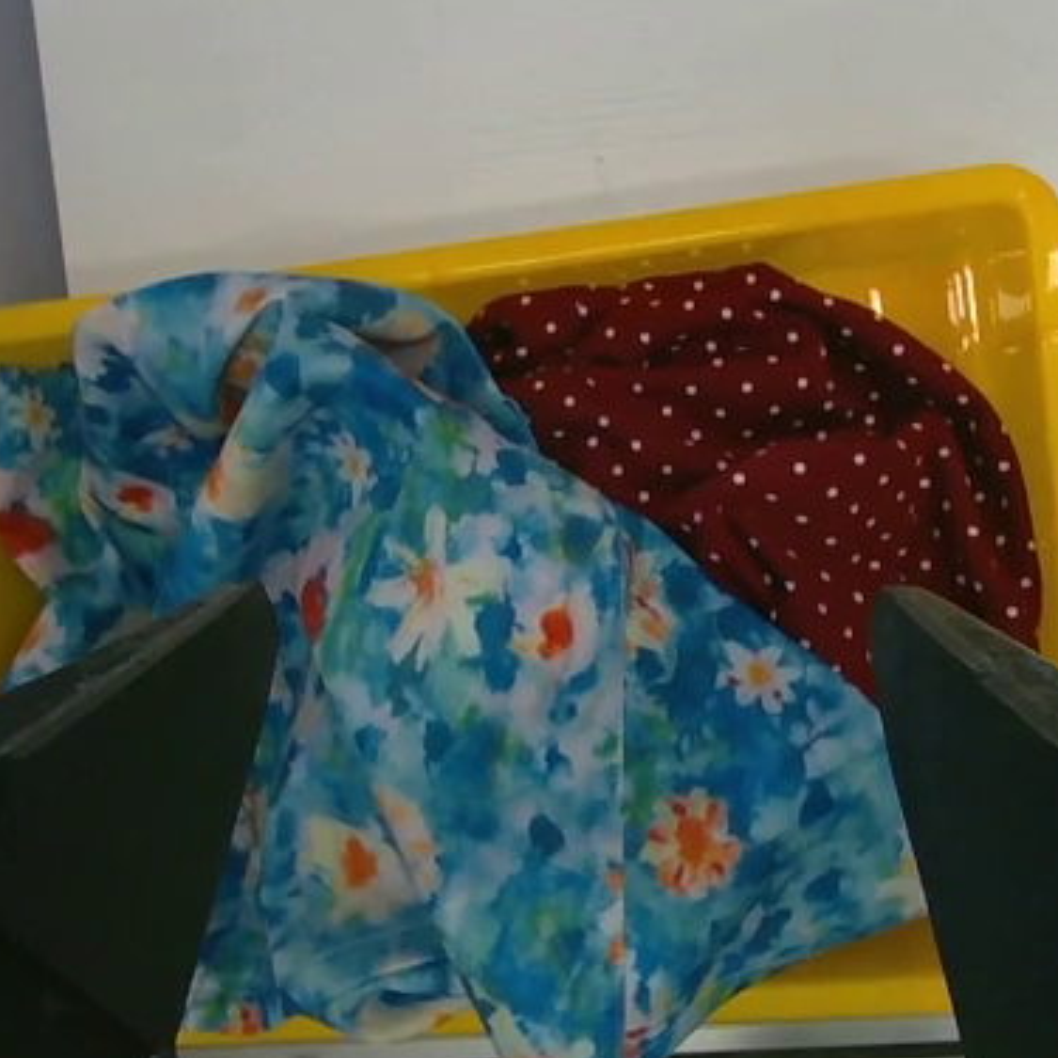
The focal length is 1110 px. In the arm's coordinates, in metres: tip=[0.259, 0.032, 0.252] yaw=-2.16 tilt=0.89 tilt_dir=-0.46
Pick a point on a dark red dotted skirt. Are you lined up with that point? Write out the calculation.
Dark red dotted skirt: pixel (788, 427)
Going straight down, the gripper lands at: (686, 534)
Gap right in the picture ≈ 0.029 m
Gap up in the picture ≈ 0.030 m
Picture right, in the arm's axes = (cos(yaw), sin(yaw)) = (cos(-2.16), sin(-2.16)) = (-0.556, -0.831)
Picture up, in the arm's axes = (-sin(yaw), cos(yaw)) = (0.831, -0.556)
Move = gap right × picture right + gap up × picture up = 0.029 × (-0.556, -0.831) + 0.030 × (0.831, -0.556) = (0.009, -0.041) m
New position = tip + move = (0.259, 0.032) + (0.009, -0.041) = (0.268, -0.009) m
Length of the move = √(0.009² + (-0.041)²) = 0.042 m
Lined up (within 0.02 m)? 0.042 ≥ 0.02, so no
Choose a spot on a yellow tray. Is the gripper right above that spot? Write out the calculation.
Yellow tray: pixel (1002, 272)
Going straight down, the gripper lands at: (686, 534)
Gap right in the picture ≈ 0.094 m
Gap up in the picture ≈ 0.076 m
Picture right, in the arm's axes = (cos(yaw), sin(yaw)) = (cos(-2.16), sin(-2.16)) = (-0.556, -0.831)
Picture up, in the arm's axes = (-sin(yaw), cos(yaw)) = (0.831, -0.556)
Move = gap right × picture right + gap up × picture up = 0.094 × (-0.556, -0.831) + 0.076 × (0.831, -0.556) = (0.011, -0.120) m
New position = tip + move = (0.259, 0.032) + (0.011, -0.120) = (0.270, -0.088) m
Length of the move = √(0.011² + (-0.120)²) = 0.121 m
Lined up (within 0.02 m)? 0.121 ≥ 0.02, so no
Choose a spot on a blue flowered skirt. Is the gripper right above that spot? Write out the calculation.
Blue flowered skirt: pixel (478, 754)
Going straight down, the gripper lands at: (686, 534)
Gap right in the picture ≈ -0.052 m
Gap up in the picture ≈ -0.056 m
Picture right, in the arm's axes = (cos(yaw), sin(yaw)) = (cos(-2.16), sin(-2.16)) = (-0.556, -0.831)
Picture up, in the arm's axes = (-sin(yaw), cos(yaw)) = (0.831, -0.556)
Move = gap right × picture right + gap up × picture up = -0.052 × (-0.556, -0.831) + (-0.056) × (0.831, -0.556) = (-0.018, 0.074) m
New position = tip + move = (0.259, 0.032) + (-0.018, 0.074) = (0.241, 0.106) m
Length of the move = √((-0.018)² + 0.074²) = 0.076 m
Lined up (within 0.02 m)? 0.076 ≥ 0.02, so no
